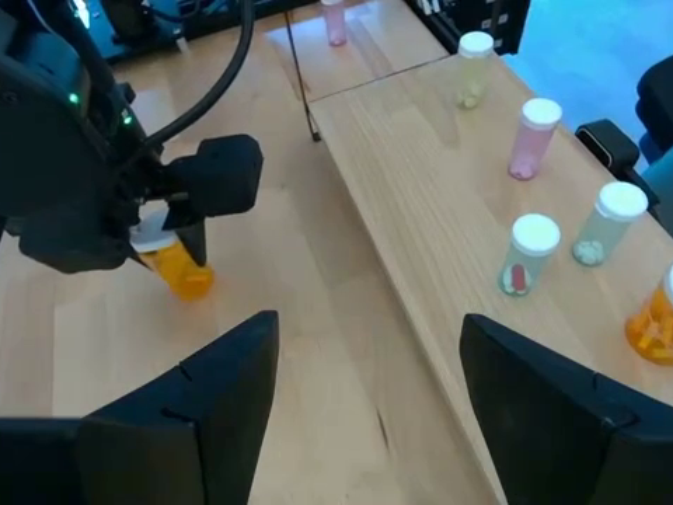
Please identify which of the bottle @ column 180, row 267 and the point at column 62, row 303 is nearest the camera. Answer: The bottle @ column 180, row 267.
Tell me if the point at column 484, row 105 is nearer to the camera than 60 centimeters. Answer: Yes.
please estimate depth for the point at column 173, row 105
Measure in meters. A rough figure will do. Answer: ~0.55 meters.
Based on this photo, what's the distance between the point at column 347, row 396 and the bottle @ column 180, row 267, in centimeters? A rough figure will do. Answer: ~16 centimeters.
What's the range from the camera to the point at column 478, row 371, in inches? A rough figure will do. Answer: ~4 inches.
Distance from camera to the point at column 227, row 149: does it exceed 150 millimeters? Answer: Yes.
